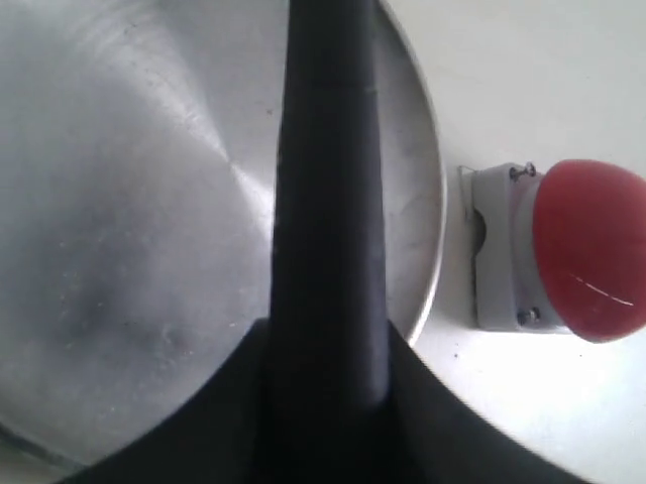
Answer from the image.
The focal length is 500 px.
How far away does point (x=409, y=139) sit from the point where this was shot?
225 millimetres

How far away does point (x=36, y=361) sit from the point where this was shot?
126 millimetres

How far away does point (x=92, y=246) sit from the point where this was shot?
146 millimetres

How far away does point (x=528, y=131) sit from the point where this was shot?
313 millimetres

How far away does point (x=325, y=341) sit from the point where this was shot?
76 millimetres

